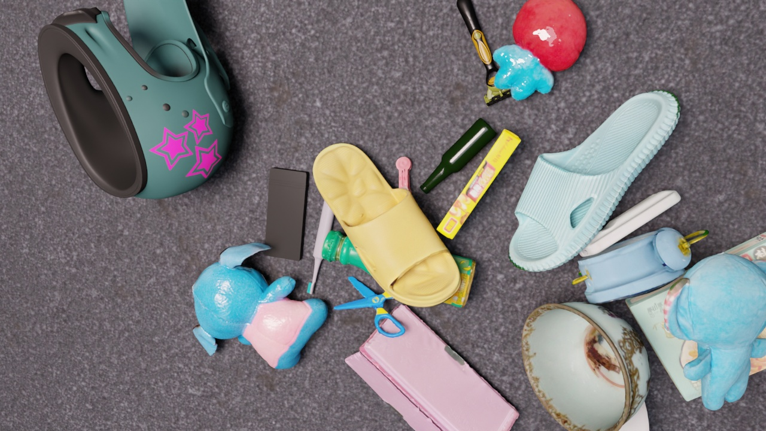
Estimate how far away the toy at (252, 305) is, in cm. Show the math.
Opposite edges: (194, 305), (327, 306)
True size ≈ 19.6 cm
Size in the image = √((327 − 194)² + (306 − 305)²) = 133 px
Focal length ≈ 550 px
Distance from the camera = focal length × true size ÷ size in the image = 550 × 19.6 ÷ 133 = 81.1 cm
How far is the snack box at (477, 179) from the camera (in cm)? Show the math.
Opposite edges: (513, 133), (443, 235)
True size ≈ 16.1 cm
Size in the image = √((513 − 443)² + (235 − 133)²) = 124 px
Distance from the camera = focal length × true size ÷ size in the image = 550 × 16.1 ÷ 124 = 71.4 cm
